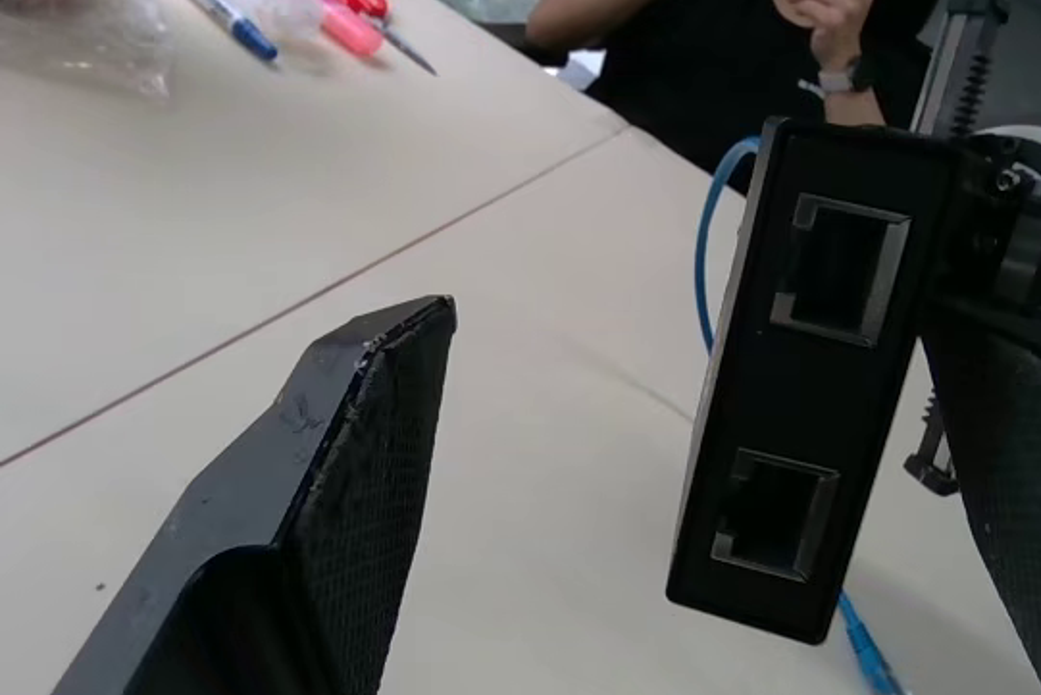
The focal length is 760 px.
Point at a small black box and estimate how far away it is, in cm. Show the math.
Pixel: (816, 378)
Opposite edges: (744, 625), (873, 129)
Span in pixels = √((873 − 744)² + (625 − 129)²) = 513 px
Actual span ≈ 6.3 cm
Distance = focal length × actual span / span in pixels = 760 × 6.3 / 513 = 9.3 cm
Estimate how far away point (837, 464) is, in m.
0.09
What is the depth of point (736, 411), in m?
0.09
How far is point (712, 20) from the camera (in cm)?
94.7
